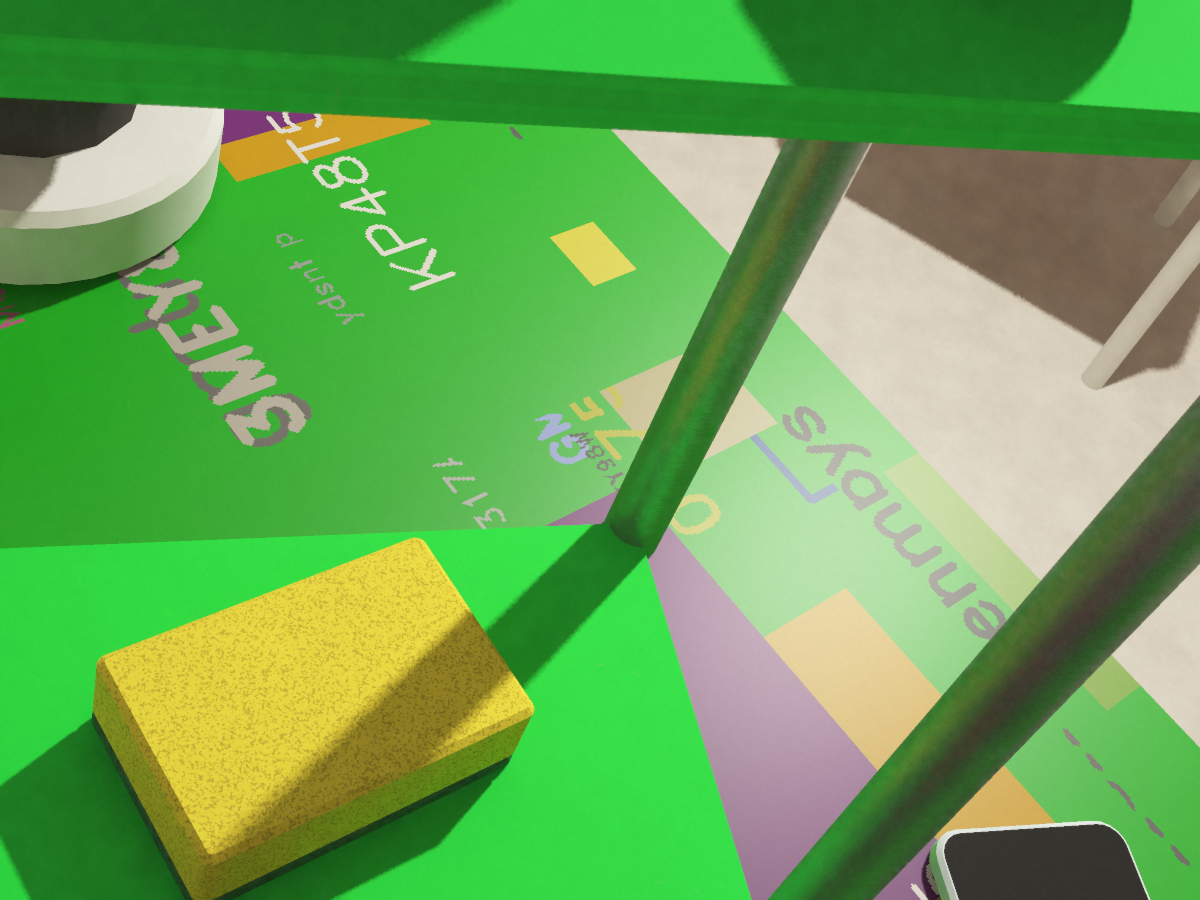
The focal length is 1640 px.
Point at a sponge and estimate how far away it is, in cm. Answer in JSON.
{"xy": [306, 718], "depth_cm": 44.8}
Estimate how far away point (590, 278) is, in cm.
64.9
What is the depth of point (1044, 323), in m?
2.009
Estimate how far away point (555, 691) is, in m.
0.516
